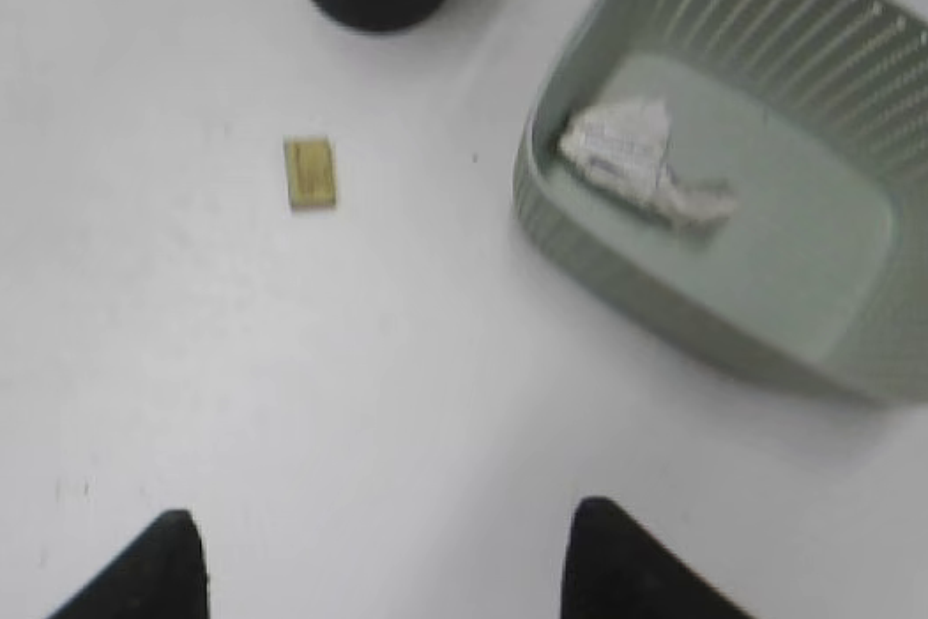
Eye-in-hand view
The alignment correction needed for the waste paper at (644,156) in the end effector's frame is 12.2 centimetres to the right and 0.3 centimetres up.
To be level with the waste paper, the gripper must still advance 30.3 centimetres.
